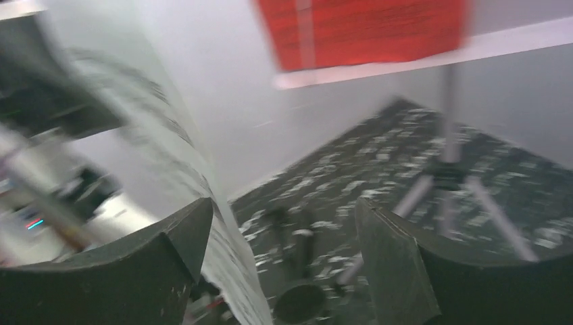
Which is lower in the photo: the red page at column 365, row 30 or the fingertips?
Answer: The fingertips
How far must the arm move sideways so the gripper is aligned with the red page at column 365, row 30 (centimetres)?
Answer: Right by 8.2 centimetres
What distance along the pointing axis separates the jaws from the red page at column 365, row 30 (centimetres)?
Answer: 20.6 centimetres
